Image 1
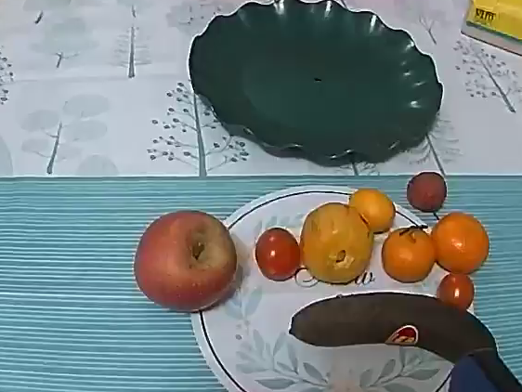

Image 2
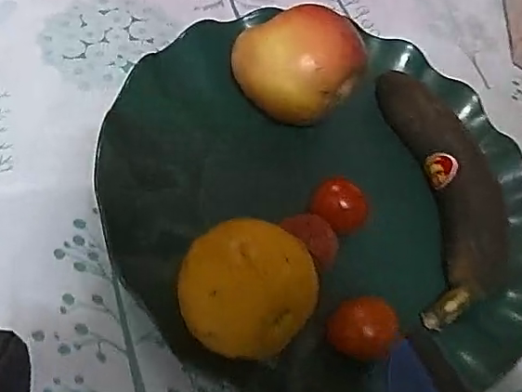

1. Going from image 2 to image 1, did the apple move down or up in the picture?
Down
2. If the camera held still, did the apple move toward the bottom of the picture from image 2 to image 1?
Yes
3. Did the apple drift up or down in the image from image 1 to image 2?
Up
